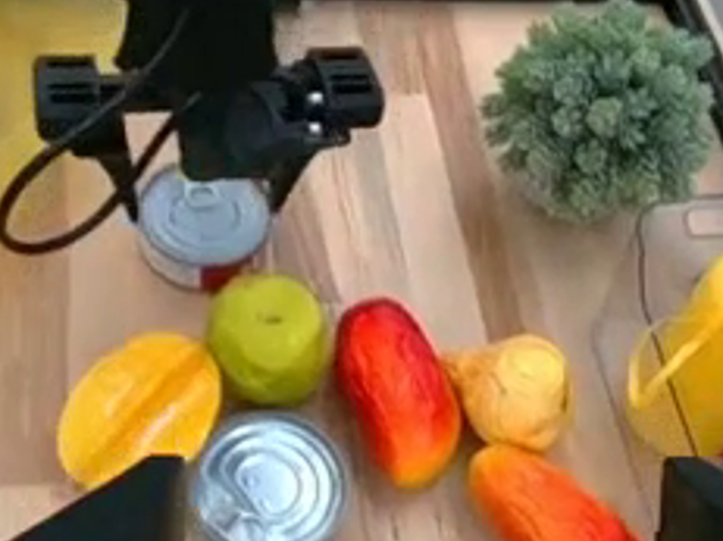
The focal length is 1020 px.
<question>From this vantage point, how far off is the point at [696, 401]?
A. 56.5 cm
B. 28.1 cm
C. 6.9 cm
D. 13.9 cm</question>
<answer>A.</answer>
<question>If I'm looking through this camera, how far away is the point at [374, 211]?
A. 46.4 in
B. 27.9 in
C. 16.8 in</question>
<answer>B.</answer>
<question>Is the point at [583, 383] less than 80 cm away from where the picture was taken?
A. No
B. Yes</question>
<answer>B.</answer>
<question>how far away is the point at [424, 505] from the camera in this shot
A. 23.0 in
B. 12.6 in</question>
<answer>A.</answer>
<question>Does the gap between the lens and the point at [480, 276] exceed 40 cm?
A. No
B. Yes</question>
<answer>B.</answer>
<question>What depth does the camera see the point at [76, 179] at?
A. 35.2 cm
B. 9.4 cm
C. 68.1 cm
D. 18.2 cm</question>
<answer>C.</answer>
